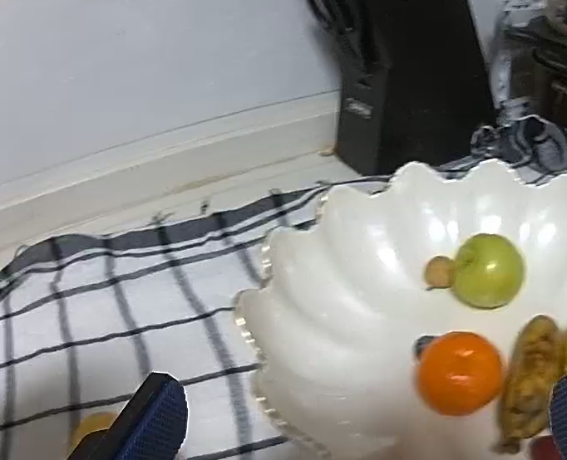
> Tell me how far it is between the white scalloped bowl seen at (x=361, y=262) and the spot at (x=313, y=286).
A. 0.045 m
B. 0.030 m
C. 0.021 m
A
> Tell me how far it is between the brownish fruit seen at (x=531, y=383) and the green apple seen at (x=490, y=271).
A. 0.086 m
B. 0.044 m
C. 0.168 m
A
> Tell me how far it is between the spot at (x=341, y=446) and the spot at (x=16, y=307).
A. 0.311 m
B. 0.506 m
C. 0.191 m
A
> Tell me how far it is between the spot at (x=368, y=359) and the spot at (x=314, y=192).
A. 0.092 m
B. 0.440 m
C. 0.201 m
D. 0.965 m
C
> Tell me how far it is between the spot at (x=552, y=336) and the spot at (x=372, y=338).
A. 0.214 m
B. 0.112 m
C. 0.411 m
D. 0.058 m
B
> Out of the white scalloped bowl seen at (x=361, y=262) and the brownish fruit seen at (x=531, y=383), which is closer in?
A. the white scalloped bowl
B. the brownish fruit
B
